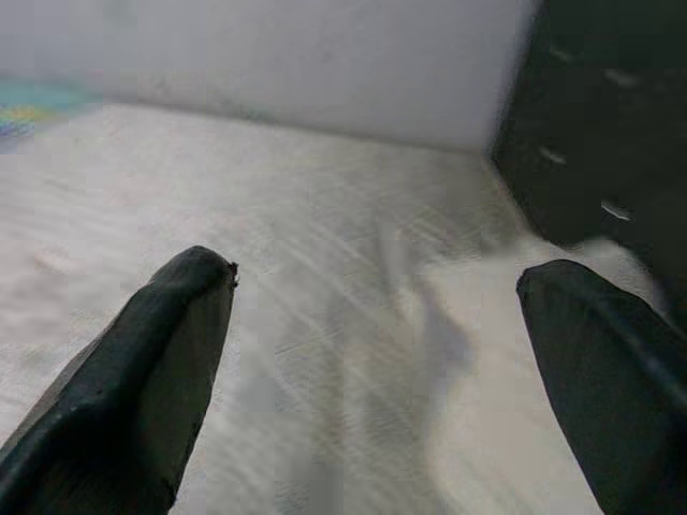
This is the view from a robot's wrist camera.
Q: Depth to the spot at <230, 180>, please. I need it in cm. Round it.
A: Around 100 cm.
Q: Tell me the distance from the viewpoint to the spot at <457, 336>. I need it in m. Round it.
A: Roughly 0.52 m.
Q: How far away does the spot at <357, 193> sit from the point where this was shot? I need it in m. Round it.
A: I'd say 1.03 m.
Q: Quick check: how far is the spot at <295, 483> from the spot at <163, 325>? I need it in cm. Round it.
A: It's about 47 cm.
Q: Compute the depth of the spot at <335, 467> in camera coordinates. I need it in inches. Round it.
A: It's roughly 19 in from the lens.
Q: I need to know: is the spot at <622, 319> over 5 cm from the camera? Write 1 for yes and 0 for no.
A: 1
